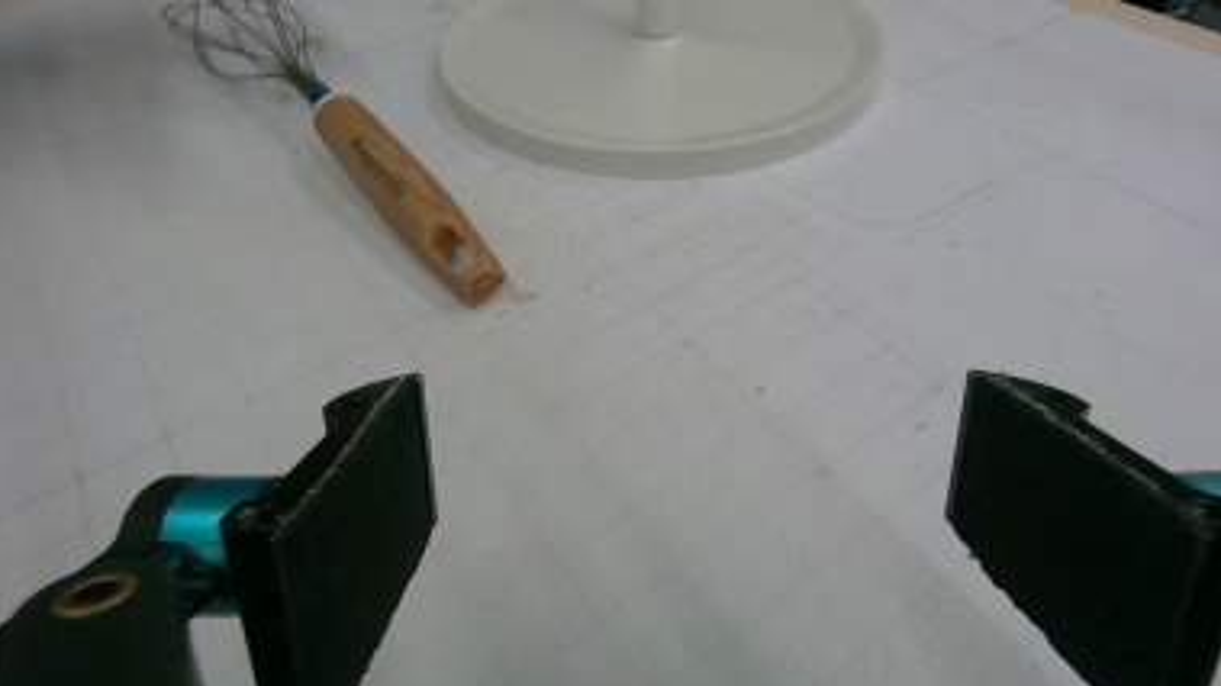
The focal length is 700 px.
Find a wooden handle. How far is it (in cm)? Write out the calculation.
Position in the image: (404, 191)
Edge pixels: (385, 215), (431, 174)
Size in pixels = √((431 - 385)² + (215 - 174)²) = 62 px
Physical size ≈ 2.1 cm
Distance = focal length × physical size / size in pixels = 700 × 2.1 / 62 = 23.7 cm
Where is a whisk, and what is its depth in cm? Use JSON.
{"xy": [246, 37], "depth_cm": 37.2}
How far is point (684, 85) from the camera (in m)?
0.298
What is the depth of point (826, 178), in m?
0.270
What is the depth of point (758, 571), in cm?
16.6
